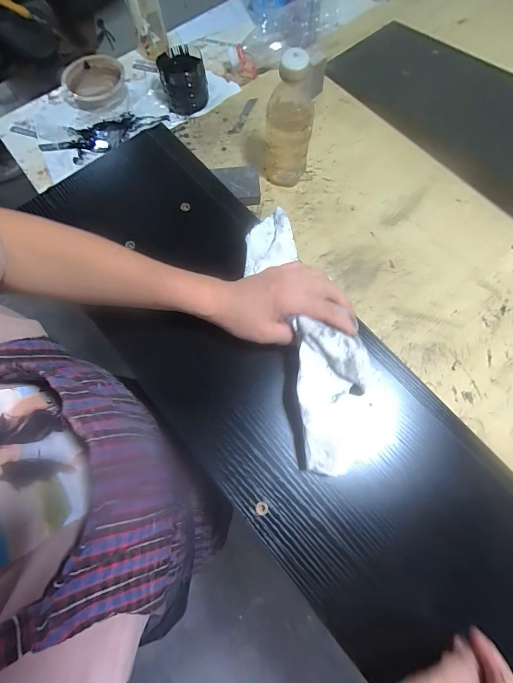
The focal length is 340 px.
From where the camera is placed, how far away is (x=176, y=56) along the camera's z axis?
708 mm

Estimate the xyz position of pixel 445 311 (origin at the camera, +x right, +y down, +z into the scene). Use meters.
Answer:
(0.311, -0.049, 0.554)

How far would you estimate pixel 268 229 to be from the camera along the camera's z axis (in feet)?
1.423

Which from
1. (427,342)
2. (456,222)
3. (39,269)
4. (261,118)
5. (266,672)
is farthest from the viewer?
(266,672)

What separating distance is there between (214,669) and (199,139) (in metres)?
1.643

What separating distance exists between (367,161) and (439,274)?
259 millimetres

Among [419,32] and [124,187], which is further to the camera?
[419,32]

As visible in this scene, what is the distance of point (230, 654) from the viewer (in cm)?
119.0

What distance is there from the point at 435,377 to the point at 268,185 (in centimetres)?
44.5

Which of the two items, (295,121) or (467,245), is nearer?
(295,121)

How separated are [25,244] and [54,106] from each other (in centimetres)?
68.8

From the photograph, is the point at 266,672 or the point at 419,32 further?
the point at 266,672

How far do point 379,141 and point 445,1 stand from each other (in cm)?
40.7

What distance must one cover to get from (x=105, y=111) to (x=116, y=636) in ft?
2.918

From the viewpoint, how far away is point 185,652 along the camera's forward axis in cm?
122.2

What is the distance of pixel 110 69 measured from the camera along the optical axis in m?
0.759

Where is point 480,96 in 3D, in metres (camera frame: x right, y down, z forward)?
(0.418, -0.457, 0.629)

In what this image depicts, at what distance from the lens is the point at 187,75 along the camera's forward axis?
0.655 m

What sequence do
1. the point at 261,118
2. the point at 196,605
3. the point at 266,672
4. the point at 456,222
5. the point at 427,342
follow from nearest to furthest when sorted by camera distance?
1. the point at 427,342
2. the point at 456,222
3. the point at 261,118
4. the point at 266,672
5. the point at 196,605

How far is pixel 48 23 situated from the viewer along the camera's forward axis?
1.078m

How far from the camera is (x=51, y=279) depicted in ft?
1.080

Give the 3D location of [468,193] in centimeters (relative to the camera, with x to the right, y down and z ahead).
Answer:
(38.8, -27.1, 61.8)

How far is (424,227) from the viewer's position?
600 millimetres
